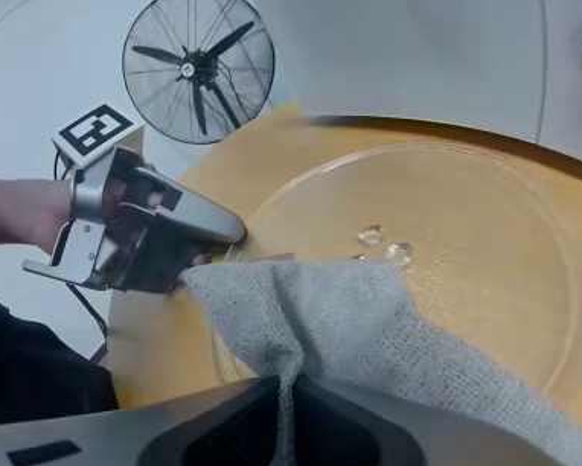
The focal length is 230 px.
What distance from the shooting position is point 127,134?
16.1 cm

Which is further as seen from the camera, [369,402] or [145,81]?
[145,81]

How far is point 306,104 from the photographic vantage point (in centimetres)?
38.0

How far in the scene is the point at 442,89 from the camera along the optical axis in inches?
7.45

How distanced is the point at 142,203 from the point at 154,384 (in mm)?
148

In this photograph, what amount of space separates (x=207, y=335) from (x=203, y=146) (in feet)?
4.658

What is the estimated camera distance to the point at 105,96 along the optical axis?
3.187ft

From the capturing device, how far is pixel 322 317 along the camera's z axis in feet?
0.355

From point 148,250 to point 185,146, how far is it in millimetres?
1320

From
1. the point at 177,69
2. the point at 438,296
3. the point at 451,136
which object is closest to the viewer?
the point at 438,296

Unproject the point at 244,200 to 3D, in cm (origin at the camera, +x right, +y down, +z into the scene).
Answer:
(-6.2, -4.5, 30.8)

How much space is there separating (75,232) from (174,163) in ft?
4.395

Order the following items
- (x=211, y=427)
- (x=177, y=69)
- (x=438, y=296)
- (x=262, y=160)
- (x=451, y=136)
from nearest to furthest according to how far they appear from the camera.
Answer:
(x=211, y=427), (x=438, y=296), (x=451, y=136), (x=262, y=160), (x=177, y=69)

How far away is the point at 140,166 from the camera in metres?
0.168

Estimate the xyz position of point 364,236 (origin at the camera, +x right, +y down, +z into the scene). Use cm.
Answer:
(5.3, 0.2, 16.2)

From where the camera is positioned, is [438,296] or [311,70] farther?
[311,70]

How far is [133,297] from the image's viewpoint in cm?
24.8

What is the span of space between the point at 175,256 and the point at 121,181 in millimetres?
84

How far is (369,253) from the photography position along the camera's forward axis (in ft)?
0.491

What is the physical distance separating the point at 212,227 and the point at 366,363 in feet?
0.496

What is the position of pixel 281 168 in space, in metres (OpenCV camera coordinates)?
(-0.014, -0.094, 0.332)

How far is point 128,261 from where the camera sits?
0.190m
